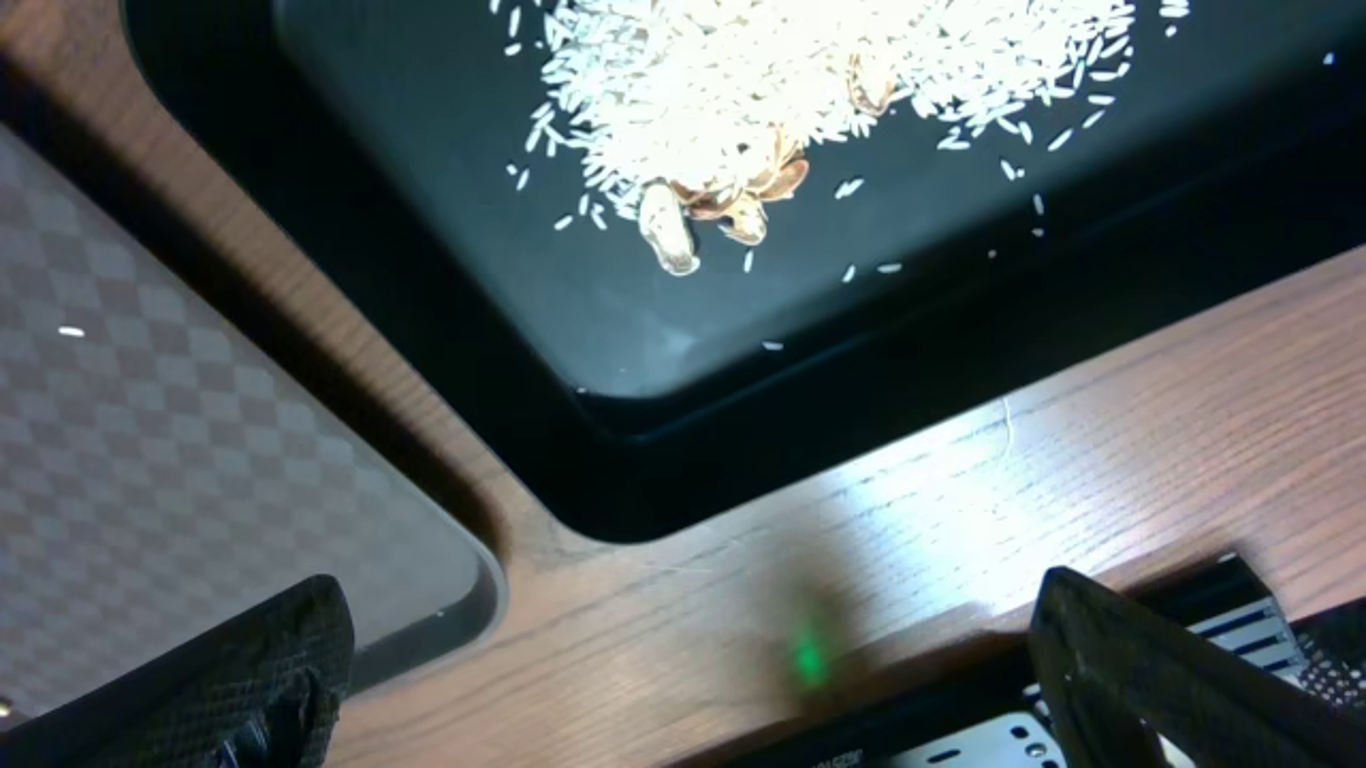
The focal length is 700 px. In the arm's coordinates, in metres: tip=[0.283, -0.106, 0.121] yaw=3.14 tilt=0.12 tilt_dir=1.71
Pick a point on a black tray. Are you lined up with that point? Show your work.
Black tray: at (357, 103)
Going straight down, the gripper lands at: (672, 272)
Offset right in the image ≈ -0.083 m
Offset up in the image ≈ 0.048 m
Image right, in the arm's axes = (cos(yaw), sin(yaw)) = (cos(3.14), sin(3.14)) = (-1.000, 0.002)
Image up, in the arm's axes = (-sin(yaw), cos(yaw)) = (-0.002, -1.000)
Move = offset right × image right + offset up × image up = -0.083 × (-1.000, 0.002) + 0.048 × (-0.002, -1.000) = (0.083, -0.048) m
Goal = tip + move = (0.283, -0.106) + (0.083, -0.048) = (0.366, -0.154) m
Distance to move = √(0.083² + (-0.048)²) = 0.096 m
Lined up (within 0.02 m)? 0.096 ≥ 0.02, so no
